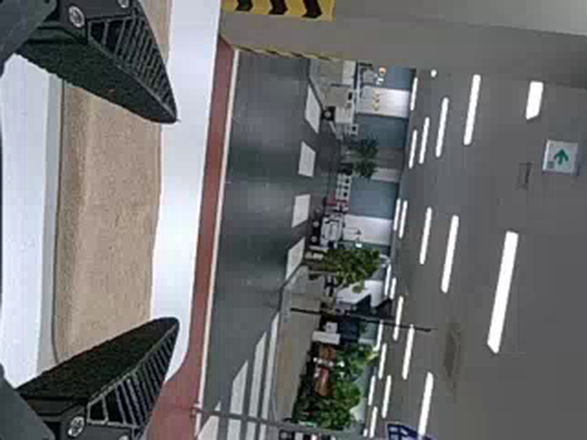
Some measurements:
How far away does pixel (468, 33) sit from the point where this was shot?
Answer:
2.06 m.
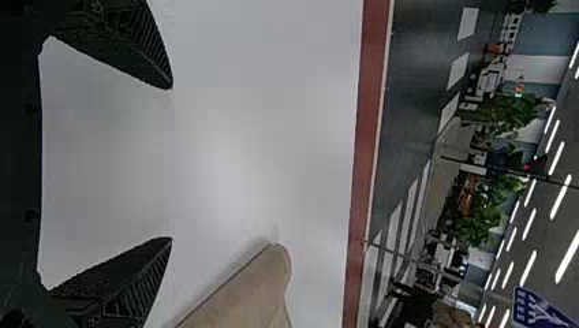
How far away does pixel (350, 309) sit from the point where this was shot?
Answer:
4.08 m.
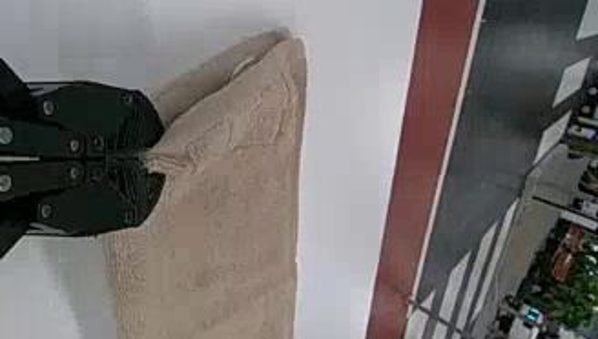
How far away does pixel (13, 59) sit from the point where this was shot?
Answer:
0.18 m.
